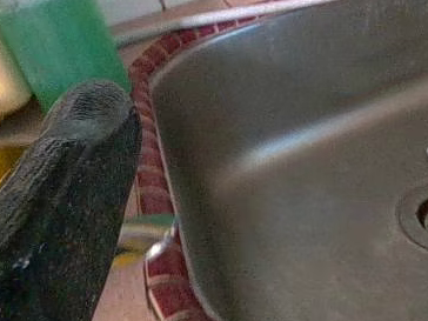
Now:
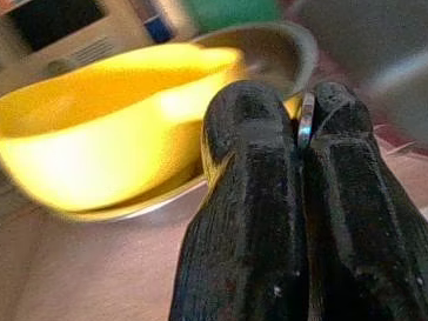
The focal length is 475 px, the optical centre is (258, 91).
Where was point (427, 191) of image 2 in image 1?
out of view
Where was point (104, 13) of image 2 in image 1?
out of view
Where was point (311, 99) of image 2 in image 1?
on the gripper
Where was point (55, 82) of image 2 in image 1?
out of view
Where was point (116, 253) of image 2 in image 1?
out of view
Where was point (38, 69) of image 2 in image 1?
out of view
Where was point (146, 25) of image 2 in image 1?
out of view
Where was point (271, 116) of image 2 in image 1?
on the gripper
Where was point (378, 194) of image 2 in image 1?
on the gripper
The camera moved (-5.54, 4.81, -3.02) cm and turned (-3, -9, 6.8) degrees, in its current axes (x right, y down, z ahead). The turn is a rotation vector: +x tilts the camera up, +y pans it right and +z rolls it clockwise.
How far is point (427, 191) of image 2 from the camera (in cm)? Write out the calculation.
Match in image 1: out of view, so can't triangulate
Estimated depth ≈ 17.9 cm
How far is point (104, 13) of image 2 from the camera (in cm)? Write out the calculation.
Match in image 1: out of view, so can't triangulate
Estimated depth ≈ 33.0 cm
